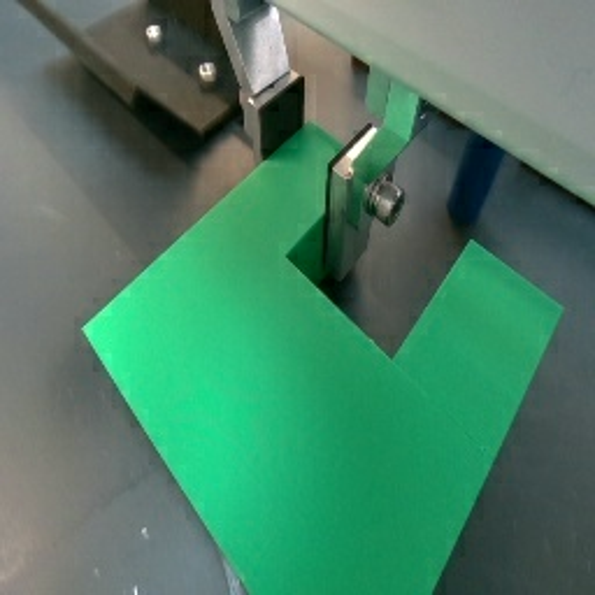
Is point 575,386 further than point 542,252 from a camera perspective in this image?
No

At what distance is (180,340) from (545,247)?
0.16 meters

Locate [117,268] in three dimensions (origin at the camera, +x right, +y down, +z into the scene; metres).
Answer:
(-0.075, -0.009, 0.156)

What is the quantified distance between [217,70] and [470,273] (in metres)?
0.17

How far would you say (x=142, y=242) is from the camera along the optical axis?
163 millimetres

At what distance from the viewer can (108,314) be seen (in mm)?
114

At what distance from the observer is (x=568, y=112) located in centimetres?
5.7

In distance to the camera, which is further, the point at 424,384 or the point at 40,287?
the point at 40,287

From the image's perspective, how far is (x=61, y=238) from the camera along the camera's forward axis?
0.539 feet

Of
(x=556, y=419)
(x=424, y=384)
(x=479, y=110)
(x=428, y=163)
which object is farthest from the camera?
(x=428, y=163)

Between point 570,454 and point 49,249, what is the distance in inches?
8.38

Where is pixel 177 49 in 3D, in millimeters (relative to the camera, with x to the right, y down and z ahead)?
(-69, -114, 221)

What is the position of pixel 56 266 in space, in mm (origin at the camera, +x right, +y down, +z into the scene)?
(-102, -10, 157)

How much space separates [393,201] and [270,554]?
0.09 meters

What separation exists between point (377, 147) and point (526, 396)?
86 mm

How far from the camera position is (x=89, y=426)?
126mm

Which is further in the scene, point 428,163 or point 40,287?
point 428,163

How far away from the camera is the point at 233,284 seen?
118 millimetres

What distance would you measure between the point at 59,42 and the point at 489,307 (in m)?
0.28

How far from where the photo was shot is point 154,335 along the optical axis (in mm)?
110

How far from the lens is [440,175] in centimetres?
17.9

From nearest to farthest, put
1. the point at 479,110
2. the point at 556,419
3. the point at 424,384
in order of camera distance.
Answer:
the point at 479,110 < the point at 424,384 < the point at 556,419

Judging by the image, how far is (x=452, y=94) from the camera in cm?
6.8
